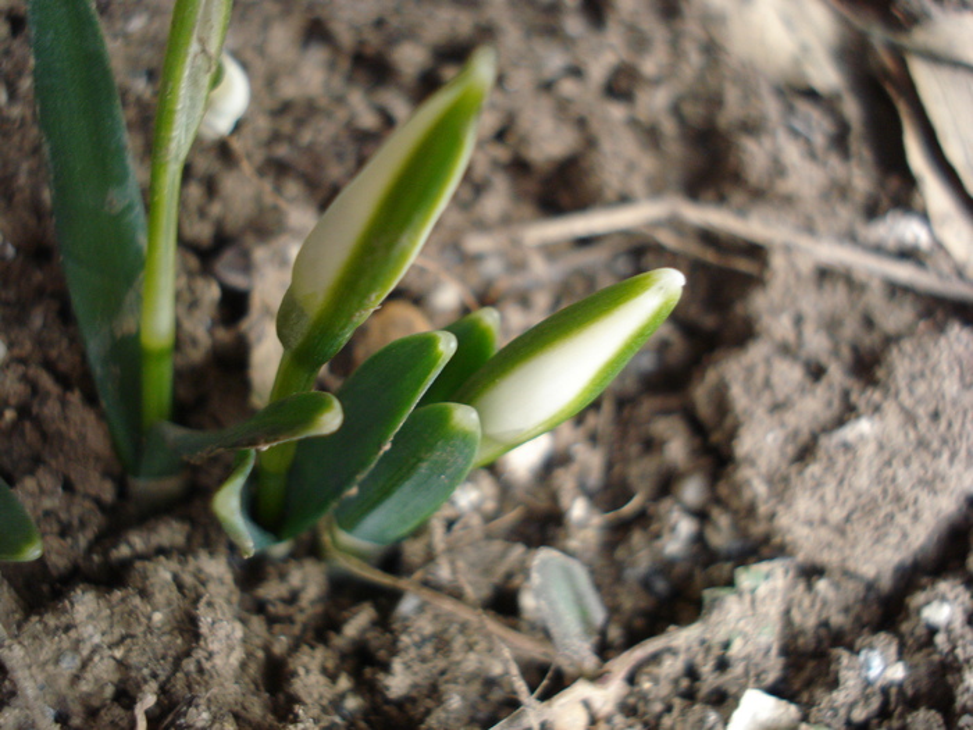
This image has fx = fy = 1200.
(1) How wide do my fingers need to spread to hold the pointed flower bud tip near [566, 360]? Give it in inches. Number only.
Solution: 0.3
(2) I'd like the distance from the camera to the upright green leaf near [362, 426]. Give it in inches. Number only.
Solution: 4.1
